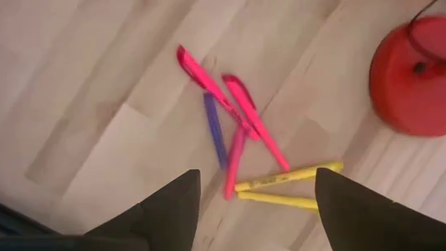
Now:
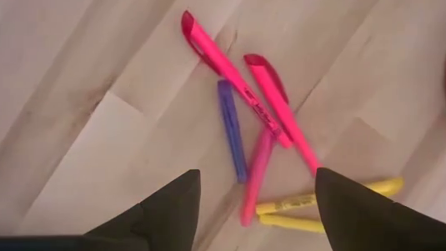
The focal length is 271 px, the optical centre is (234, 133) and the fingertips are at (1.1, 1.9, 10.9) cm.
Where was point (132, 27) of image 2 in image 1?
[141, 56]
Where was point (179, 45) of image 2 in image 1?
[175, 68]
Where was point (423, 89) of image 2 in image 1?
[353, 95]
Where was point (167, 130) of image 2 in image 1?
[167, 131]
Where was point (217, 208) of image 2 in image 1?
[207, 187]
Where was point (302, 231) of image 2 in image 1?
[271, 203]
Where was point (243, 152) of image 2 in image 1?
[224, 146]
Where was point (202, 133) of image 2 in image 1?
[193, 132]
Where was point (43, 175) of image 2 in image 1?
[75, 168]
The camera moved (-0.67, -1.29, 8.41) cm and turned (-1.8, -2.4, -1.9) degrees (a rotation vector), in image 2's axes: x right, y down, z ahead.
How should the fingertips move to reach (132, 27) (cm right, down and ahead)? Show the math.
Same point in image 1: (141, 56)
Lens distortion: small
Without the rotation = (141, 56) rotated by (1.8, 2.4, 1.9) degrees = (155, 45)
Disparity in x = 155 - 132 = 23 px
Pixels from centre = 155 - 234 = -79 px
Depth = (focal length * move right - pixels from centre * move ahead) / disparity = (271 * (-0.67) - (-79) * 8.41) / 23 = (-181.57 - (-664.39)) / 23 = 482.82 / 23 = 21.0 cm
Right of the camera = (x - centre x) * depth / focal length = (132 - 234) * 21.0 / 271 = -7.9 cm
Down from the camera = (y - centre y) * depth / focal length = (27 - 133) * 21.0 / 271 = -8.2 cm
Offset = (right, down, depth) - fingertips = (-7.9, -8.2, 21.0) - (1.1, 1.9, 10.9) = (-9.0, -10.1, 10.1) cm
Between the fingers? no
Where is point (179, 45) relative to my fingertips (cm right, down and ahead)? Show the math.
Same point in image 1: (175, 68)
Lens distortion: small
Without the rotation = (175, 68) rotated by (1.8, 2.4, 1.9) degrees = (189, 58)
Disparity in y = 58 - 45 = 13 px
Pixels from centre = 58 - 133 = -75 px
Depth = (focal length * move down - pixels from centre * move ahead) / disparity = (271 * (-1.29) - (-75) * 8.41) / 13 = (-349.59 - (-630.75)) / 13 = 281.16 / 13 = 21.6 cm
Right of the camera = (x - centre x) * depth / focal length = (179 - 234) * 21.6 / 271 = -4.4 cm
Down from the camera = (y - centre y) * depth / focal length = (45 - 133) * 21.6 / 271 = -7.0 cm
Offset = (right, down, depth) - fingertips = (-4.4, -7.0, 21.6) - (1.1, 1.9, 10.9) = (-5.5, -8.9, 10.7) cm
Between the fingers? no
